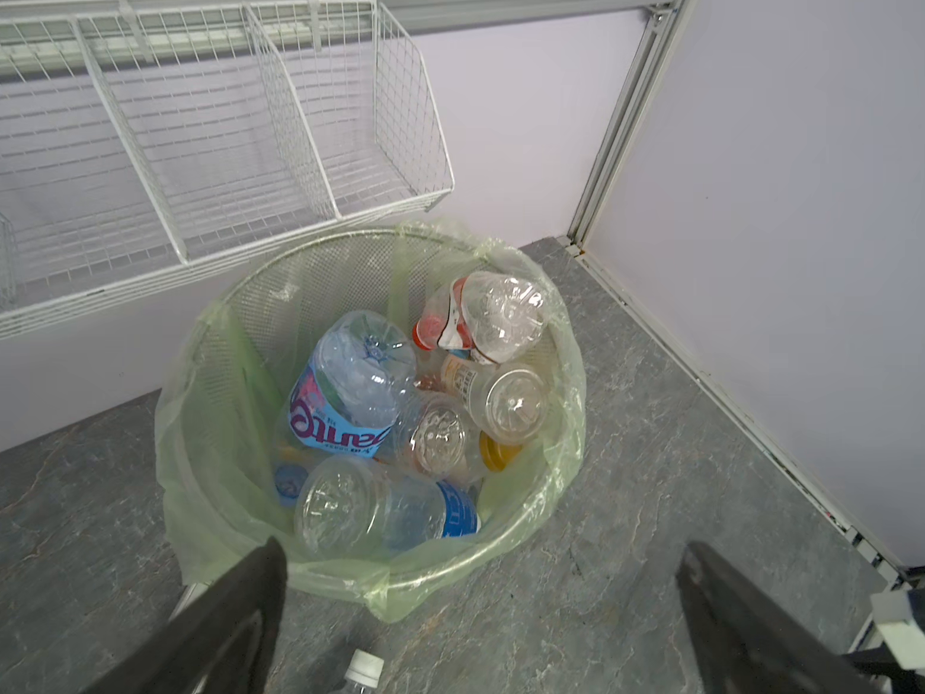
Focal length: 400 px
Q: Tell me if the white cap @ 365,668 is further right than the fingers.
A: no
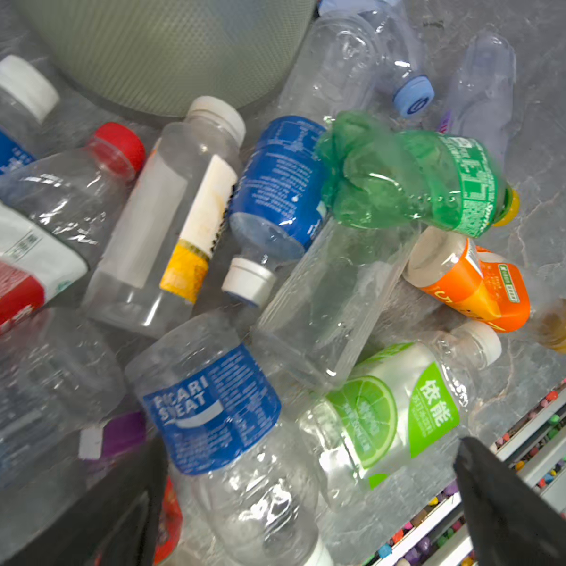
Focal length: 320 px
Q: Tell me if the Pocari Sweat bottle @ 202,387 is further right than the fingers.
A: no
